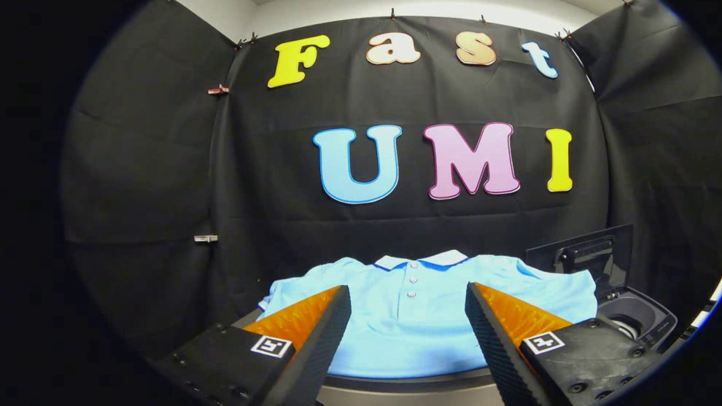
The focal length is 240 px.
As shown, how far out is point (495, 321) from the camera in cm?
8.7

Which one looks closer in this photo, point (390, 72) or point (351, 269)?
point (351, 269)

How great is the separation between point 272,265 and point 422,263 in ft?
2.47

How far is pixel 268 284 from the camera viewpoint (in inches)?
36.11

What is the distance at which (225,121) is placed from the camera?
2.917 feet

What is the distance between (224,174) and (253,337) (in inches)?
39.39

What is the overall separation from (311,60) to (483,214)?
103.5 cm

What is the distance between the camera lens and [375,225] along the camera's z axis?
2.818 ft

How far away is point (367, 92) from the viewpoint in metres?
0.84

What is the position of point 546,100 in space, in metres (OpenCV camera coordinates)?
(0.826, -0.548, 0.752)

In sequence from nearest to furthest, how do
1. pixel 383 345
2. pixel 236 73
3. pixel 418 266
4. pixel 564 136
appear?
pixel 383 345 < pixel 418 266 < pixel 564 136 < pixel 236 73

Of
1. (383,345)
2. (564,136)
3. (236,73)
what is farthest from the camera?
(236,73)

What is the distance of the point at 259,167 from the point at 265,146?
0.10 m

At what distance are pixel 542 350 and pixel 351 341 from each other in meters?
0.18

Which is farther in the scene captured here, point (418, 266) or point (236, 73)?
point (236, 73)

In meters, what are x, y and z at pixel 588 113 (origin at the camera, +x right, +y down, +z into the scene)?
(1.122, -0.526, 0.710)

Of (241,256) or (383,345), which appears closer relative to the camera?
(383,345)

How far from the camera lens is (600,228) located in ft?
2.41

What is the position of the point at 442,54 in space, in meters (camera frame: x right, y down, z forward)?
(0.317, -0.743, 0.802)

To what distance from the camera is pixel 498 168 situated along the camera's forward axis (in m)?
0.80

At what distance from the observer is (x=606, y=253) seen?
0.32 m

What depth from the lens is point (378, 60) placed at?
83.3 centimetres

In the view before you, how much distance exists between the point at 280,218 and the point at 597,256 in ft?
3.34
